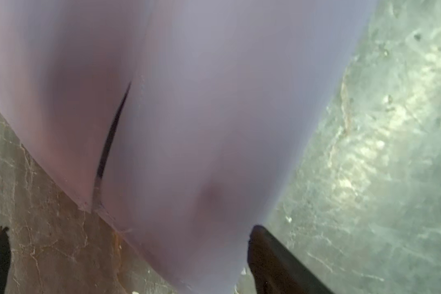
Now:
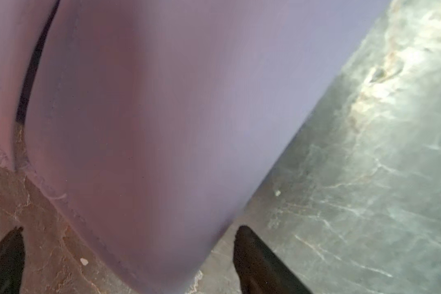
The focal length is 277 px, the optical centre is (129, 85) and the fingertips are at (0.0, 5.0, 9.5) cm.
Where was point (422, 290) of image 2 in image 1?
[408, 290]
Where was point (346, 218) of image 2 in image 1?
[342, 236]
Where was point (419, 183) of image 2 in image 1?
[385, 205]
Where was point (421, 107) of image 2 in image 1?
[374, 152]
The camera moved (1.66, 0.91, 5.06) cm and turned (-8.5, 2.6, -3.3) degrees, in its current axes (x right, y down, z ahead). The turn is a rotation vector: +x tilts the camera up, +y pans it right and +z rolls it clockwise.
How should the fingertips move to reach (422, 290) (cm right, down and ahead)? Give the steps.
Match in image 1: (408, 290)
Lens distortion: small
With the camera's turn undone = (408, 290) rotated by (8.5, -2.6, 3.3) degrees = (351, 239)
Shift in x = 351 - 422 = -71 px
Pixels from centre = 351 - 129 = 222 px
Depth = (focal length · move right - pixels from centre · move ahead) / shift = (277 · 1.66 - 222 · 5.06) / (-71) = (459.82 - 1123.32) / (-71) = -663.5 / (-71) = 9.3 cm
Right of the camera ≈ 9.9 cm
Down from the camera ≈ 6.5 cm
Offset = (right, down, depth) - fingertips = (9.9, 6.5, 9.3) - (0.0, 5.0, 9.5) = (9.9, 1.5, -0.2) cm
Would the fingertips close on that exact spot? no
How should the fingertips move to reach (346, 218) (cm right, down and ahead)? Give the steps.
Match in image 1: (342, 236)
Lens distortion: small
With the camera's turn undone = (342, 236) rotated by (8.5, -2.6, 3.3) degrees = (303, 193)
Shift in x = 303 - 346 = -43 px
Pixels from centre = 303 - 129 = 174 px
Depth = (focal length · move right - pixels from centre · move ahead) / shift = (277 · 1.66 - 174 · 5.06) / (-43) = (459.82 - 880.44) / (-43) = -420.62 / (-43) = 9.8 cm
Right of the camera ≈ 7.7 cm
Down from the camera ≈ 4.4 cm
Offset = (right, down, depth) - fingertips = (7.7, 4.4, 9.8) - (0.0, 5.0, 9.5) = (7.7, -0.6, 0.3) cm
Would the fingertips close on that exact spot? no
